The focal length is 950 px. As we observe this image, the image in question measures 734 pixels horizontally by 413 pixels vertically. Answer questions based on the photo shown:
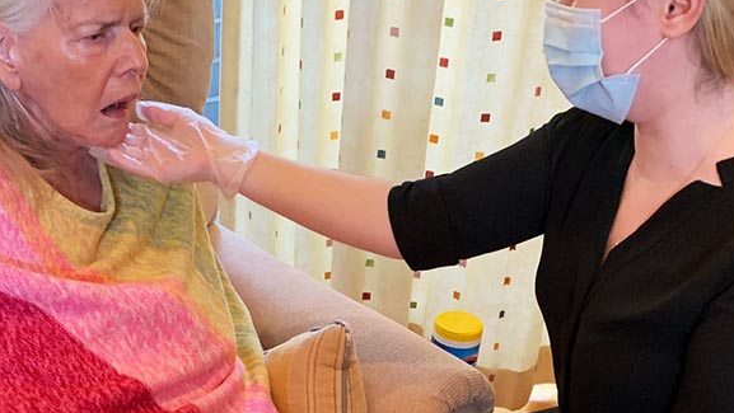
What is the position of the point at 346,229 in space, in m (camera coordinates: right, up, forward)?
(-0.03, -0.03, 1.39)

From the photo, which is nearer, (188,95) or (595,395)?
(595,395)

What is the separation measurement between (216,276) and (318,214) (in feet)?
0.57

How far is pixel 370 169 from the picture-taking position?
2.06m

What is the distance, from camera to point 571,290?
1278 mm

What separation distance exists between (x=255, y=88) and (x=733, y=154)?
3.43 feet

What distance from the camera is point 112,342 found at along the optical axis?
119 cm

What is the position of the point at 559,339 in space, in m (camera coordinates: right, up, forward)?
(0.27, -0.19, 1.31)

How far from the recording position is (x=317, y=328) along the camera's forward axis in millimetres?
1368

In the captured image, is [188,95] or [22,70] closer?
[22,70]

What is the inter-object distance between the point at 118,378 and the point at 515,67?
43.0 inches

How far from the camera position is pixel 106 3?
112cm

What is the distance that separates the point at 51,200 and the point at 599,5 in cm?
72

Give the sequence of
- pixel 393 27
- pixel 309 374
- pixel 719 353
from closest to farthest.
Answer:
pixel 719 353 < pixel 309 374 < pixel 393 27

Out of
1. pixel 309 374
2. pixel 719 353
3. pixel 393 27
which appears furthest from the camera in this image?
pixel 393 27

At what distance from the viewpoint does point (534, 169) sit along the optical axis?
133 cm

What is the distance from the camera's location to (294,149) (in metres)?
2.00

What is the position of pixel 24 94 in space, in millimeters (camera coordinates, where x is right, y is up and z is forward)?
(-420, 138, 1170)

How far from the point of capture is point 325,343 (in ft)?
4.14

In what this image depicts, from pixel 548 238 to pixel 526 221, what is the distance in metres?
0.04

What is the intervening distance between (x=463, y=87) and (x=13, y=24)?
1.03 meters

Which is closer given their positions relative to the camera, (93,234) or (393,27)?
(93,234)

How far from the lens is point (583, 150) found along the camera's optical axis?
1306mm
